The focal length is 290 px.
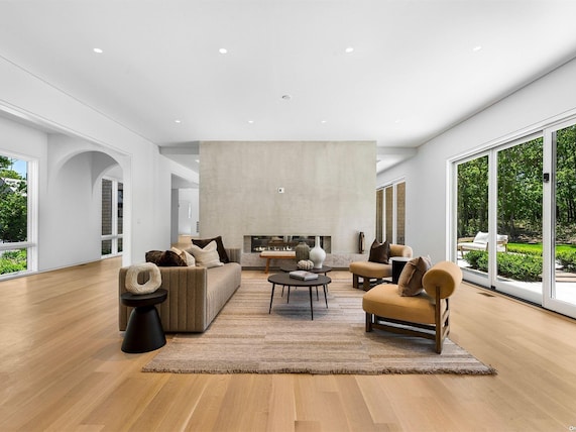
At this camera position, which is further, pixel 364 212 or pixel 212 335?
pixel 364 212

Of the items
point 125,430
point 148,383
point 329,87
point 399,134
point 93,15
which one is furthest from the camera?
point 399,134

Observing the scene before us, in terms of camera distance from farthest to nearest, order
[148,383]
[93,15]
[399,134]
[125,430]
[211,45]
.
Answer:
[399,134], [211,45], [93,15], [148,383], [125,430]

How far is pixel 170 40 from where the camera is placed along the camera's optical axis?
3.02 metres

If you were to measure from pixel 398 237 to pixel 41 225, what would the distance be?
899cm

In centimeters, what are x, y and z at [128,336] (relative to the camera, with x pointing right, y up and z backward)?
(-140, -106, -252)

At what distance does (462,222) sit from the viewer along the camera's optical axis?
579 centimetres

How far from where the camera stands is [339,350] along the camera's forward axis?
2.56 meters

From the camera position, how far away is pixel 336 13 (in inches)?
104

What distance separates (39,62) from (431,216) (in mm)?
7311

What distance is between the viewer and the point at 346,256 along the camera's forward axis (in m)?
6.73

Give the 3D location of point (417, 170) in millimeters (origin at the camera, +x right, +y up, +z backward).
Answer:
(3301, 1175, -7505)

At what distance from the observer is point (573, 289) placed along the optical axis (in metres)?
3.54

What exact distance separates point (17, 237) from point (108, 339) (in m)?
4.58

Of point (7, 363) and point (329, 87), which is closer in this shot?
point (7, 363)

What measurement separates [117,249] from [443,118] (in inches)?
351

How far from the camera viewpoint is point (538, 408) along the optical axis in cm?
184

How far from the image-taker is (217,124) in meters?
5.68

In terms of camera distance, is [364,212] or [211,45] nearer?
[211,45]

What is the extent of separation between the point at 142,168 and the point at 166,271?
462 cm

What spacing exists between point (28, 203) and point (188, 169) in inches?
185

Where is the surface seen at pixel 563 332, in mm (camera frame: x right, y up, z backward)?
(2826, -1197, -3039)

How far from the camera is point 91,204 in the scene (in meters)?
7.15
